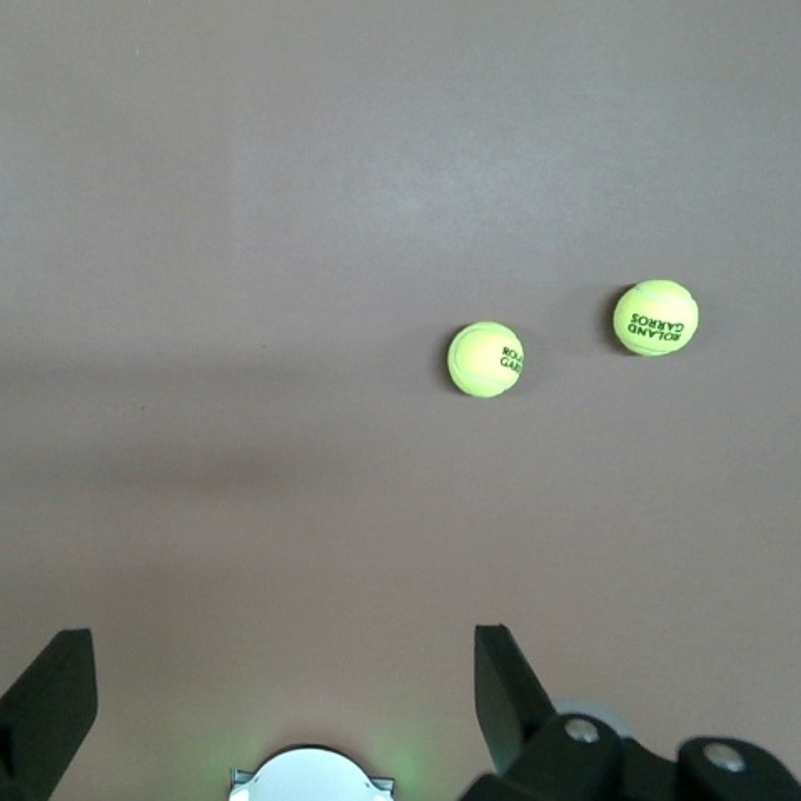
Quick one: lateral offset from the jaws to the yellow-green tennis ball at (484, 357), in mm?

153 millimeters to the right

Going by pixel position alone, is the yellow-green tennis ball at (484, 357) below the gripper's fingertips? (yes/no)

no

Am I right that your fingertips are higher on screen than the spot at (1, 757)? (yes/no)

yes

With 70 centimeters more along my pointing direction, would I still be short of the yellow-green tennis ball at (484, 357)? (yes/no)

no

